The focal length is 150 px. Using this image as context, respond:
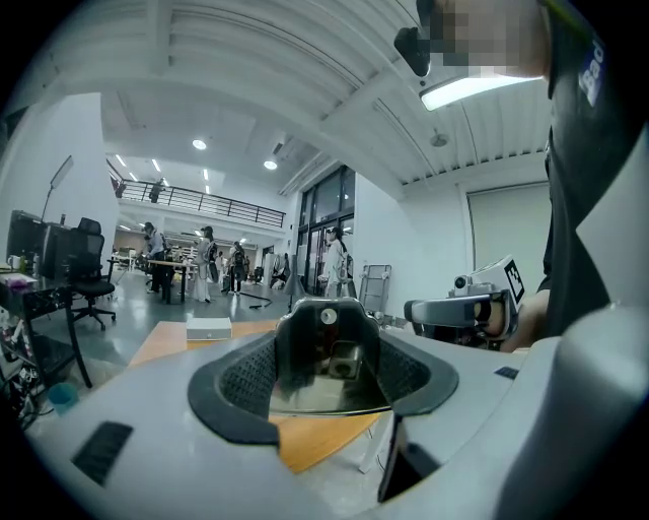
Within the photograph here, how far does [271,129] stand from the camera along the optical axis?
3.404 metres

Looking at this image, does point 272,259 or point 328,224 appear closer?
point 328,224

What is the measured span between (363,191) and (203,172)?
544.2 cm

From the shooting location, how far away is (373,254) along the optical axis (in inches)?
121.65

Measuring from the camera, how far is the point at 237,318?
7.113ft

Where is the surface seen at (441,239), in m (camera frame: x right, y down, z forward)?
(1.898, -0.310, 2.128)

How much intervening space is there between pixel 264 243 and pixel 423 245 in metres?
5.968

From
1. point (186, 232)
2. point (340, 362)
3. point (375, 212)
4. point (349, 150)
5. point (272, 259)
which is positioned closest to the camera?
point (340, 362)

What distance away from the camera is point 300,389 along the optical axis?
0.081 m

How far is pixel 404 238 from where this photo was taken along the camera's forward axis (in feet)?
8.648

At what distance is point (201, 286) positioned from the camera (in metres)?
2.554

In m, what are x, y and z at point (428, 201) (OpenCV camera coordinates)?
(1.830, -1.000, 2.314)

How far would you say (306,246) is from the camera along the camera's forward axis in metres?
5.634

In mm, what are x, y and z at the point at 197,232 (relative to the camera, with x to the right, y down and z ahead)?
(-4453, -917, 4429)

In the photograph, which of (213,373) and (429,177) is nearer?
(213,373)

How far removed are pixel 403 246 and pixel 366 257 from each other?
0.822m

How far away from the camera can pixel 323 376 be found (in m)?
0.081

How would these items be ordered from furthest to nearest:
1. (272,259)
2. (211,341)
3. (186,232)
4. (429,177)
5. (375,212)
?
(272,259) → (186,232) → (375,212) → (429,177) → (211,341)

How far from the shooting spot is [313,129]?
140.0 centimetres

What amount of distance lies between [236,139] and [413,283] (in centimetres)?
557.3

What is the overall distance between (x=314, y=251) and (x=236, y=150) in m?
4.143

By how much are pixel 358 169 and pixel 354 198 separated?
2.073 m

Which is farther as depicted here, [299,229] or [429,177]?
[299,229]
